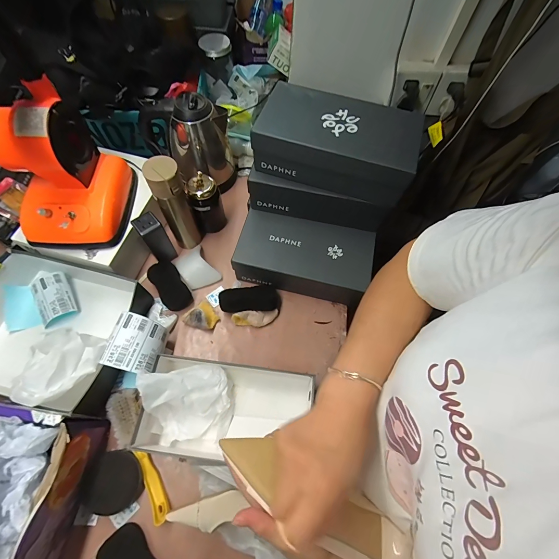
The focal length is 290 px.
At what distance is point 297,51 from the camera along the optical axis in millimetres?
588

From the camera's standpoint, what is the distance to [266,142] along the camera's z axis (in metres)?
0.53

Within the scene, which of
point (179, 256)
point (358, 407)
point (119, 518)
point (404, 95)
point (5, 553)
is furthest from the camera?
point (179, 256)

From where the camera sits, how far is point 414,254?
1.058 ft

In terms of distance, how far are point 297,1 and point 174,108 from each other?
0.31 m

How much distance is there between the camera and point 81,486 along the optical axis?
48.7 cm

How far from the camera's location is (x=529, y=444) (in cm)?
17.7

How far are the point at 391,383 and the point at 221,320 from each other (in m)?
0.45

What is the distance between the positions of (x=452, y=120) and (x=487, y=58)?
0.11 meters

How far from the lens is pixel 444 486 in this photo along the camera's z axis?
217 mm

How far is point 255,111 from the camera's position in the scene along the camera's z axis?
820 mm

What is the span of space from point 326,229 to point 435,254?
0.38 meters

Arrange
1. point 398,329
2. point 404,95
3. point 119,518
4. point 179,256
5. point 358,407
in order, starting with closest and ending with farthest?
point 358,407 → point 398,329 → point 119,518 → point 404,95 → point 179,256

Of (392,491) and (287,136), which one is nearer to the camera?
(392,491)

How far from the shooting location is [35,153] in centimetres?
48.8

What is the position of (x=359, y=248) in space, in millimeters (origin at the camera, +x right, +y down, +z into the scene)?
(177, -68, 643)

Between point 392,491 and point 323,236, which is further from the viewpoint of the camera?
point 323,236

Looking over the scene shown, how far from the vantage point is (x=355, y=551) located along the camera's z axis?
0.29 meters

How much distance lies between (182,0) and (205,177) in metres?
0.51

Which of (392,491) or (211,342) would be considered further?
(211,342)

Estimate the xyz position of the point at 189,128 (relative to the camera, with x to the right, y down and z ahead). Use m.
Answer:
(-0.205, -0.342, 0.661)

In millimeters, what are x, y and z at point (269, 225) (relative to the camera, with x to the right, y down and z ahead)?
(-22, -121, 655)

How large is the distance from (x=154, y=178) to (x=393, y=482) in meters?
0.56
